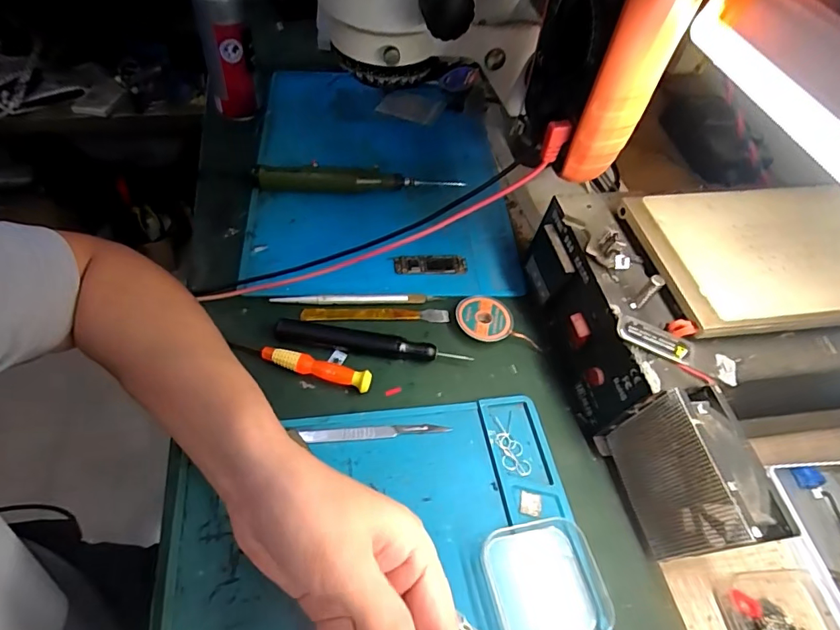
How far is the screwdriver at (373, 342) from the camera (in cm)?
36.5
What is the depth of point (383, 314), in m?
0.39
